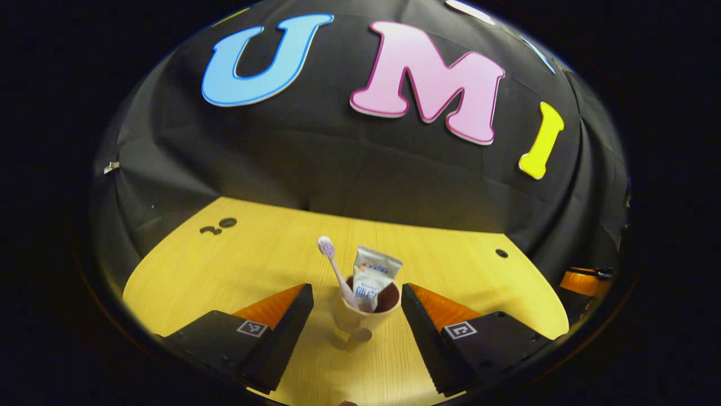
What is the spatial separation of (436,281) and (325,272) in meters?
0.234

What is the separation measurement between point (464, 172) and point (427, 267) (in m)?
0.285

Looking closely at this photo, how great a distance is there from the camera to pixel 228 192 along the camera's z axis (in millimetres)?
468

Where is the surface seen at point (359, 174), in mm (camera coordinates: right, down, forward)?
(0, -89, 425)

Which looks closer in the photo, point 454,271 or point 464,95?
point 464,95

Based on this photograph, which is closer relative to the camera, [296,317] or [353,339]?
[296,317]

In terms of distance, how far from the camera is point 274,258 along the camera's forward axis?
327mm

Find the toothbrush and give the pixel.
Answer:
(336, 272)

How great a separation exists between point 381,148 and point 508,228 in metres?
0.625

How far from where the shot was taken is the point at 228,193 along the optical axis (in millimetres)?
469

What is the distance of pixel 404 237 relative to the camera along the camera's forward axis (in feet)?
1.575

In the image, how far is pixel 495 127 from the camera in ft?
1.038

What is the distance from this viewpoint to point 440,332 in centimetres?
6.5

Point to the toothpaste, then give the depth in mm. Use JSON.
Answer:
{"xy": [372, 277], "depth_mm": 179}

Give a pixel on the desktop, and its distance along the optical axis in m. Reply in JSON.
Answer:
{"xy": [236, 265], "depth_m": 0.279}

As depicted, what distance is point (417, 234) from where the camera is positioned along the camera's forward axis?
50.5 cm

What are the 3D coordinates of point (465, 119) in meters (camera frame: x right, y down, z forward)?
(0.243, -0.227, 0.315)

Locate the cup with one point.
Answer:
[366,312]

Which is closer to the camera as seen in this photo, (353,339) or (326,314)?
(353,339)

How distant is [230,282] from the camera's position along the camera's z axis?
9.25 inches

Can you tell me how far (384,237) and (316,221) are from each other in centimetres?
19.3
